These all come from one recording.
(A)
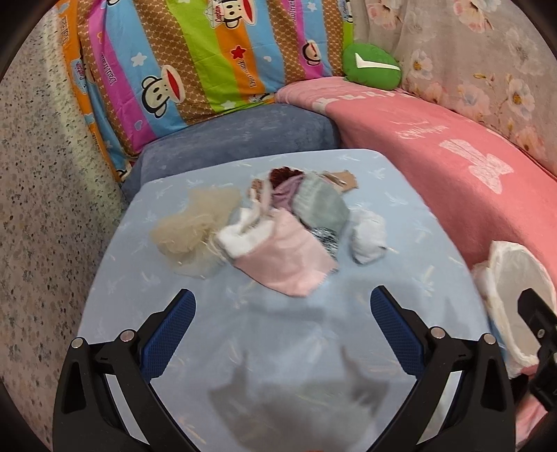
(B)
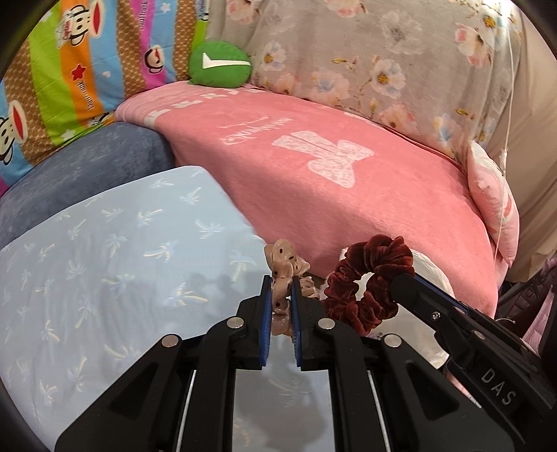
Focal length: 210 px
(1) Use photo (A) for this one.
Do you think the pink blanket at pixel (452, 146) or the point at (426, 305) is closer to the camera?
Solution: point at (426, 305)
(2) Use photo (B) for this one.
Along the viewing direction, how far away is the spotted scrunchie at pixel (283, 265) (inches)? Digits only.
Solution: 4.6
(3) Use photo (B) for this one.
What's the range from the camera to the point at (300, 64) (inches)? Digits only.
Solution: 32.1
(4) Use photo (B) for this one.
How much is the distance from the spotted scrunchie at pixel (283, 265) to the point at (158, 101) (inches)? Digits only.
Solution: 36.0
